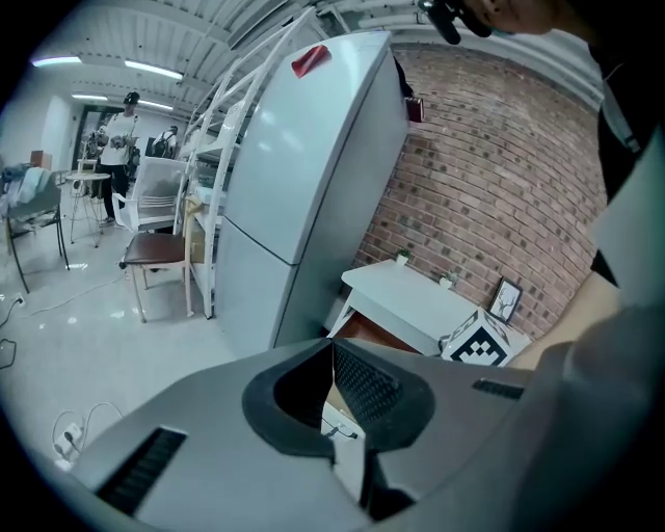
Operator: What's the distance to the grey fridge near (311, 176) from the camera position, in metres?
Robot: About 0.373 m.
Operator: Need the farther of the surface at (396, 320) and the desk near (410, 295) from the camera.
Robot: The desk near (410, 295).
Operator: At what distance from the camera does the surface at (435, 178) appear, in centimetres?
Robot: About 69.2 cm.
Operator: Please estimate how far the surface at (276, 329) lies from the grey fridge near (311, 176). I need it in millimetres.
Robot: About 549 mm.
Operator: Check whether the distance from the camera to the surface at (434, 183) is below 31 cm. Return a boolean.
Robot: False
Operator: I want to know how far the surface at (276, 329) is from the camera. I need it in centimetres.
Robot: About 57.4 cm.
